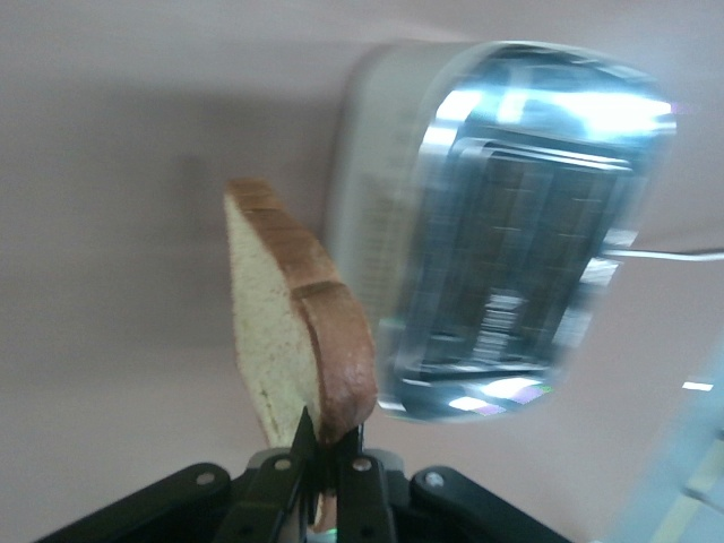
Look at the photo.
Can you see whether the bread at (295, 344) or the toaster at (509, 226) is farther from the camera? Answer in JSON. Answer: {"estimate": "toaster"}
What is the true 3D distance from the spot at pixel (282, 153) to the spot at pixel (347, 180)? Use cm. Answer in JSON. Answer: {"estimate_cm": 6.5}
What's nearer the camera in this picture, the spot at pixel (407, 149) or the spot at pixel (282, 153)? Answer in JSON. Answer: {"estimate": "spot at pixel (407, 149)"}
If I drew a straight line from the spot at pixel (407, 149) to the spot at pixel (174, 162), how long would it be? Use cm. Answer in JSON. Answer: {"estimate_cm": 21.5}
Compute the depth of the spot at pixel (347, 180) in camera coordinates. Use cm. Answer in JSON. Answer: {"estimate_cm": 36.9}
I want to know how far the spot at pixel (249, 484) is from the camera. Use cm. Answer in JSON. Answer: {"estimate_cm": 11.1}
